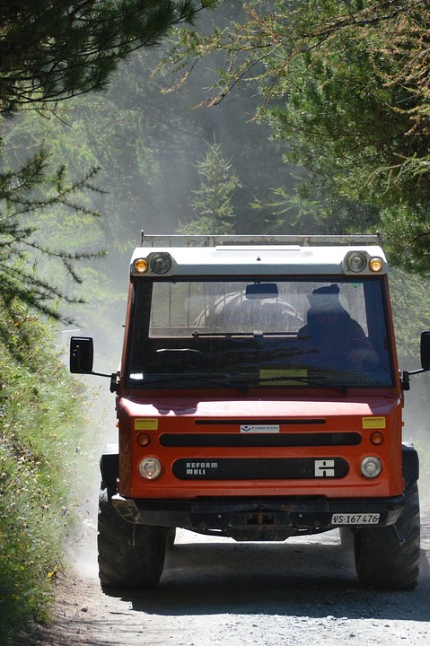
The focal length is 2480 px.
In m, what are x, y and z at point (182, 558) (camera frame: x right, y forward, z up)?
(-0.32, 24.50, -2.32)

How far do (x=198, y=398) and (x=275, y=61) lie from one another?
252 inches

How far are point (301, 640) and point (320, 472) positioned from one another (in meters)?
2.64

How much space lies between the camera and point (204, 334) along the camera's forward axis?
20.0 m

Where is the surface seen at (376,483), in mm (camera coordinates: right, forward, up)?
(1244, 19109, -1233)

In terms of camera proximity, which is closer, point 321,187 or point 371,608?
point 371,608

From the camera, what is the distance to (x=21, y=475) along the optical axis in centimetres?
2348

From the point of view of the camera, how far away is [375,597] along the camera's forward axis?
20.2 m

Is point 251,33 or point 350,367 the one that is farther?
point 251,33

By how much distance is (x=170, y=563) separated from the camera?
2412 cm

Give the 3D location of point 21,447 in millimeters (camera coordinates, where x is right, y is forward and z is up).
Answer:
(-2009, 25798, -1288)

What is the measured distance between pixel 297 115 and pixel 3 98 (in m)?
16.6

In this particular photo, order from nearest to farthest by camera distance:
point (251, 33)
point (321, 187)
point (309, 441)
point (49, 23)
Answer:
1. point (49, 23)
2. point (309, 441)
3. point (251, 33)
4. point (321, 187)

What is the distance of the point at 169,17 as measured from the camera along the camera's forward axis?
16111mm

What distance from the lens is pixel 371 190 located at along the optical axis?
1190 inches

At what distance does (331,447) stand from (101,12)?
4520 millimetres

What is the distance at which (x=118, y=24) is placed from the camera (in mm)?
16024

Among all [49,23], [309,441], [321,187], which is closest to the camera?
[49,23]

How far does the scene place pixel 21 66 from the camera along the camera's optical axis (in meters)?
15.2

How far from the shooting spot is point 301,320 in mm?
19959

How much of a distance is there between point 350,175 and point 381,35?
7102 millimetres

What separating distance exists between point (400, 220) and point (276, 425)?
14307 mm
